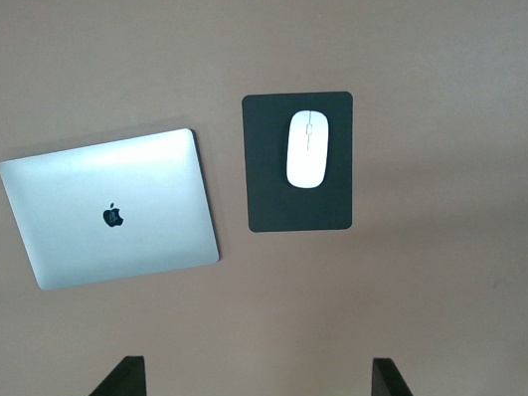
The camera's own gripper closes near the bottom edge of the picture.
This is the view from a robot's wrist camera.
Looking at the image, how far left or right of the fingertips is the mouse (mm)? Just the number. Count left as positive.

-45

Suppose you drive the end effector forward by 600 mm. Would you still come up short of the mouse?

No

